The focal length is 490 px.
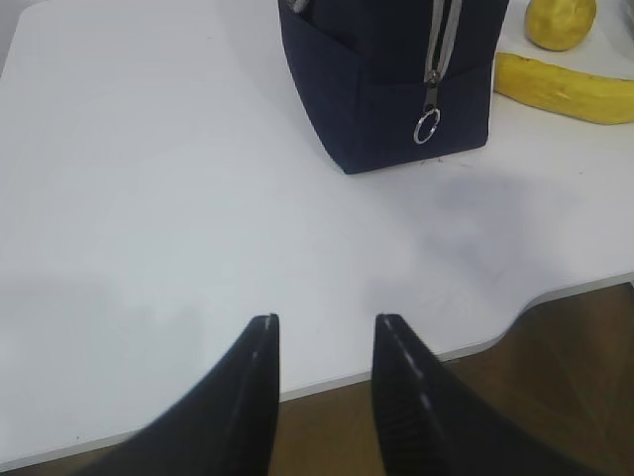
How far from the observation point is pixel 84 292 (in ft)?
1.294

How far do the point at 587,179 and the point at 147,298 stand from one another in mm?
382

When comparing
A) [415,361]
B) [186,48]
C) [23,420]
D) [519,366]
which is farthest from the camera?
[519,366]

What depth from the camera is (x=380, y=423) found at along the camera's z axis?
107mm

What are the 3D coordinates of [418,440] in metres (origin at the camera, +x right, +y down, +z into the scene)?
(0.016, 0.034, 0.077)

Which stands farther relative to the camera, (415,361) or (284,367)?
(284,367)

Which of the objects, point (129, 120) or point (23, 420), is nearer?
point (23, 420)

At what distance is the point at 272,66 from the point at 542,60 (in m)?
0.288

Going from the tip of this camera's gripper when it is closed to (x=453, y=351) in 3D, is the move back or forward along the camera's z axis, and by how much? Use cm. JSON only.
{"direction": "forward", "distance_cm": 22.6}

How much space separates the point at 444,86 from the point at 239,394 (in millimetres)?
337

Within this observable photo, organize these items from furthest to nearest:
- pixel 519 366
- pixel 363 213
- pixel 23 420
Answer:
pixel 519 366
pixel 363 213
pixel 23 420

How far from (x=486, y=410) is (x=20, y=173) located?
519mm

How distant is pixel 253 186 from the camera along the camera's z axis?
1.475 feet

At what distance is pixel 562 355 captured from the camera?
3.354 ft

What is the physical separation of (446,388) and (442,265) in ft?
1.023

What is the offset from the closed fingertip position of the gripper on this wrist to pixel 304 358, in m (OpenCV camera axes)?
(-0.012, 0.063, 0.230)

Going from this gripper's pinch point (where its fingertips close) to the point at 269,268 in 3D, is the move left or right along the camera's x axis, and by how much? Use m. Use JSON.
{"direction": "left", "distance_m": 0.041}

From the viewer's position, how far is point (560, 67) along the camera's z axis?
0.456 metres

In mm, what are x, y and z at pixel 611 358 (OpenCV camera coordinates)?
(607, 281, 1013)

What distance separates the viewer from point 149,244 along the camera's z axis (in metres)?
0.418

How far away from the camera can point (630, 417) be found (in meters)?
0.947

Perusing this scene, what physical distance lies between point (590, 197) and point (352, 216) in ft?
0.658

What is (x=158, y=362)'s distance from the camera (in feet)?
1.165

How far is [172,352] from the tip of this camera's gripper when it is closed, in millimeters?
269

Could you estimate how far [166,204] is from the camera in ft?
1.457

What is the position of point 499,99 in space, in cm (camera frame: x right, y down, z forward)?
(18.3, -12.2, 49.0)

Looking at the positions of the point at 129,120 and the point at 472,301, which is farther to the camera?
the point at 129,120
